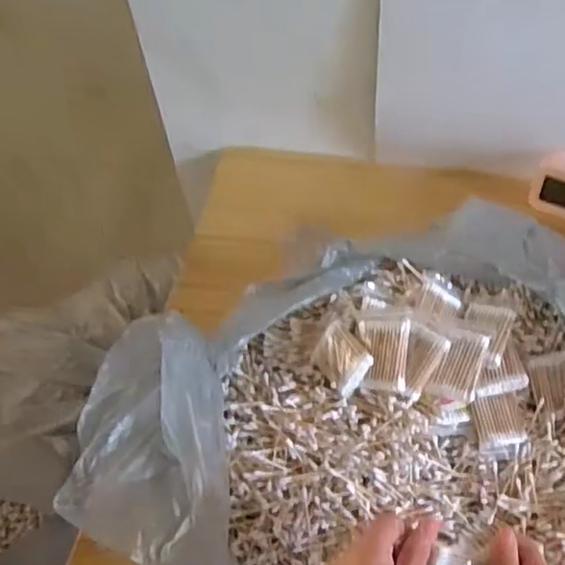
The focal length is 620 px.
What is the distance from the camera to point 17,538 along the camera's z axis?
97.5 centimetres

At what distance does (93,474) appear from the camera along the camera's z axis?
2.005 feet

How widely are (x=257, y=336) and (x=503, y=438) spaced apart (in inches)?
12.06

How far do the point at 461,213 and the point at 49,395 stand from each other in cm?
90.1

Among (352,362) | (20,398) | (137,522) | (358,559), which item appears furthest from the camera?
(20,398)

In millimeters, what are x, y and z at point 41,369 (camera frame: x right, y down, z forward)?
(-491, 191, 1359)

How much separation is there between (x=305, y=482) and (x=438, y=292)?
0.26 meters

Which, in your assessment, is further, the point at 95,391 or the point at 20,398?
the point at 20,398

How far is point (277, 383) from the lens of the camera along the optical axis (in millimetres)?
683

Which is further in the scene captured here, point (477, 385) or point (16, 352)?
point (16, 352)

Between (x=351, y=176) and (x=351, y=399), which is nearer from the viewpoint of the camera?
(x=351, y=399)

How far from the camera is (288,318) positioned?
2.423ft

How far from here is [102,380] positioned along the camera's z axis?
66.9 centimetres

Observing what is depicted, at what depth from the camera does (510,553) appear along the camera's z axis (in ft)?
1.38

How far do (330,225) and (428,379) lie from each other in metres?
0.52

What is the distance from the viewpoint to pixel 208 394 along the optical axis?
2.055 ft

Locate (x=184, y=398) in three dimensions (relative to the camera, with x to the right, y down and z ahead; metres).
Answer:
(-0.095, 0.115, 0.613)

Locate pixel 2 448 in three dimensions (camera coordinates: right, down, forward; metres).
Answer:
(-0.524, 0.321, 1.222)

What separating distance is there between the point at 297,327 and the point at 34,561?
0.63 meters

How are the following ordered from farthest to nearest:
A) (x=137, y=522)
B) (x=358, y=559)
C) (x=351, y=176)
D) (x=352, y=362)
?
1. (x=351, y=176)
2. (x=352, y=362)
3. (x=137, y=522)
4. (x=358, y=559)

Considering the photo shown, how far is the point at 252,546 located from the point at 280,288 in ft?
1.00

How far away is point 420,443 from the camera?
0.61m

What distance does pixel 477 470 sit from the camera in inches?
23.93
